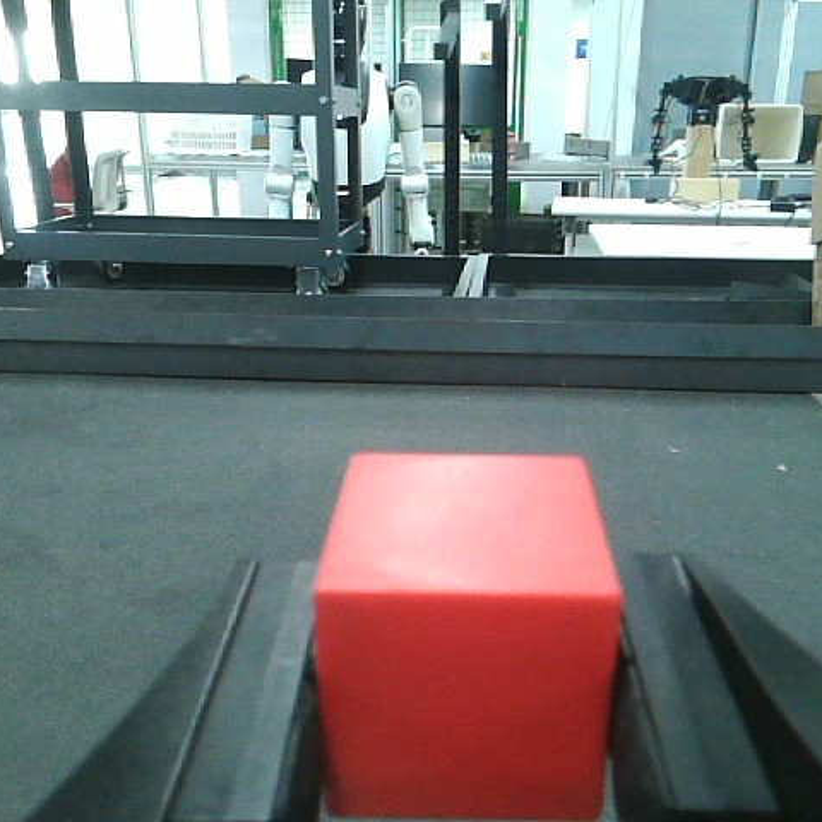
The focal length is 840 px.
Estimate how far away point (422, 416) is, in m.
0.88
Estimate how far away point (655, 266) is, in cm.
178.1
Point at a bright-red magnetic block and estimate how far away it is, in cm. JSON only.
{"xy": [468, 595], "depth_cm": 8.6}
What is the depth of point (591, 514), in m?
0.10
